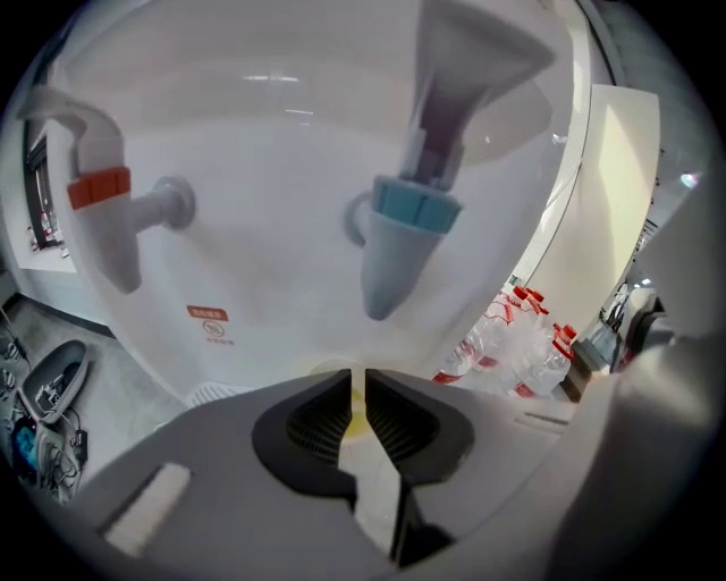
Of the point at (513,279) and the point at (498,377), the one in front from the camera's view is the point at (498,377).
The Euclidean distance from the point at (498,377) to the point at (513,279) measures 64.7 cm.
Judging by eye, the point at (509,311) is 43.6 cm from the camera.
